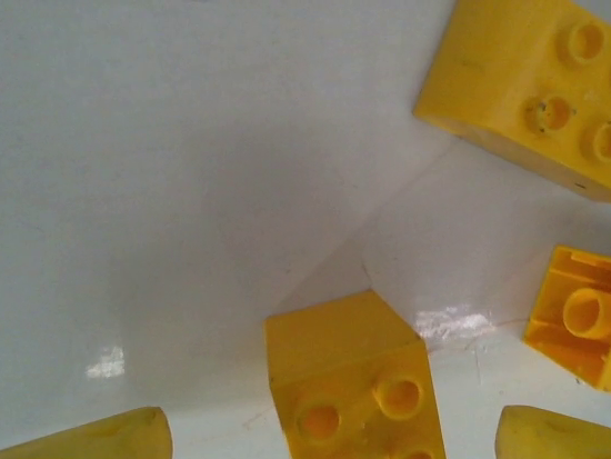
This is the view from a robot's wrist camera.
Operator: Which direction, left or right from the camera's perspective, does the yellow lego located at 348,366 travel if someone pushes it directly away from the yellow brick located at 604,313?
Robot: Left.
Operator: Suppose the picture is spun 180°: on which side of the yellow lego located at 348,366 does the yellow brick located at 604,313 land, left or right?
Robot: Left.
